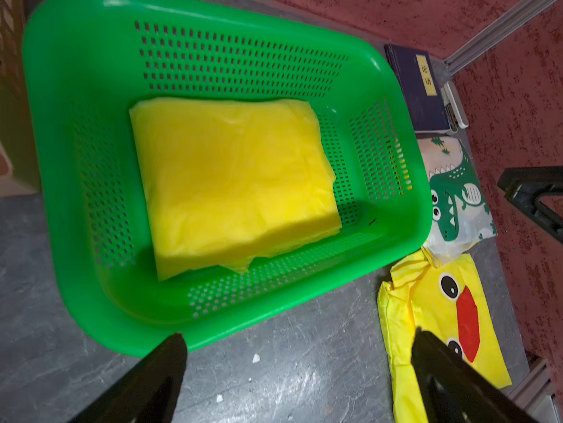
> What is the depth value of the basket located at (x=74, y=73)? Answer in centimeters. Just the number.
18.6
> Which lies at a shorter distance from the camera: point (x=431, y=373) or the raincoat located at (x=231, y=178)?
point (x=431, y=373)
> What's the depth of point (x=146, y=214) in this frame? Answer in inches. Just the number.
10.1
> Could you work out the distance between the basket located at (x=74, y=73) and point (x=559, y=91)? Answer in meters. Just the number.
0.799
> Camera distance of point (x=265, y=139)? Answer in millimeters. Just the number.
298
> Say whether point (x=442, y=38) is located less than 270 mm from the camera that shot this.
nope
